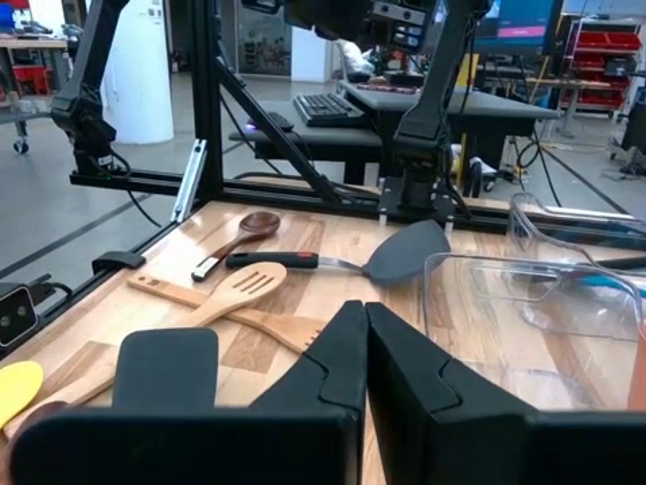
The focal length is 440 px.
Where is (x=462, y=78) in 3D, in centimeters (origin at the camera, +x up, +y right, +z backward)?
(48.8, 41.6, -130.7)

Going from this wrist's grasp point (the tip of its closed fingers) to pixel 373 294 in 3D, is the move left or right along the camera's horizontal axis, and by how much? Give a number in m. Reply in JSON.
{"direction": "right", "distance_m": 0.049}

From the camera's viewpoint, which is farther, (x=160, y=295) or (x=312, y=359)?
(x=160, y=295)

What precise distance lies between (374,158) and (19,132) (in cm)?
423.9

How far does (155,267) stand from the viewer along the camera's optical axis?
1.810 ft

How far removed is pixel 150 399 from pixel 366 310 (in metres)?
0.28

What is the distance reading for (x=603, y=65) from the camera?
16.794 feet

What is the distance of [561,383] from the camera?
0.40m

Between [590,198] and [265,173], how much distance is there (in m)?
3.62

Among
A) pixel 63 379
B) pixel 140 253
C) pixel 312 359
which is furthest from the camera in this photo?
pixel 140 253

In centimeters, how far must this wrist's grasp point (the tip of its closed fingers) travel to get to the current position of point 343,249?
52.1

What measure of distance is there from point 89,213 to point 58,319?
2.72 meters

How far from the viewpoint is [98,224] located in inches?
106.20

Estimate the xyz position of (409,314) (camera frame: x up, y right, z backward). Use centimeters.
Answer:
(-8.0, 9.6, -48.6)

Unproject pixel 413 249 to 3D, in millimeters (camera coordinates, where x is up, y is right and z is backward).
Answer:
(-9, 112, -541)

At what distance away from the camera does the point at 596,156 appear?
5106mm

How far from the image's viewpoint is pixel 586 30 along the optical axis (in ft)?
16.58

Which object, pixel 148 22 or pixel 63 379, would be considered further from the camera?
pixel 148 22

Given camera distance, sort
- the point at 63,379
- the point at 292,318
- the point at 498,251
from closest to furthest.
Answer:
the point at 63,379
the point at 292,318
the point at 498,251

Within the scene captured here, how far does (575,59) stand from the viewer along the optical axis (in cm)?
515.3

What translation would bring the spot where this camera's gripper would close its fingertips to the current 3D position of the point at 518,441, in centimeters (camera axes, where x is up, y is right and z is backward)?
(0.2, 0.6, 7.2)

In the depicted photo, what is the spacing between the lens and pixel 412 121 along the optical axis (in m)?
0.68

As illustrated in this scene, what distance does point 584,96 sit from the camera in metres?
5.40

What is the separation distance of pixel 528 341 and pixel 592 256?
277 millimetres

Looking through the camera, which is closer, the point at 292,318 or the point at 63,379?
the point at 63,379

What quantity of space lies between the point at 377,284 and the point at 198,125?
0.41 metres

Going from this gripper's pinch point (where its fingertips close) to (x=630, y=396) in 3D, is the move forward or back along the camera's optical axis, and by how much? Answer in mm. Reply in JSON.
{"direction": "forward", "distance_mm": 247}
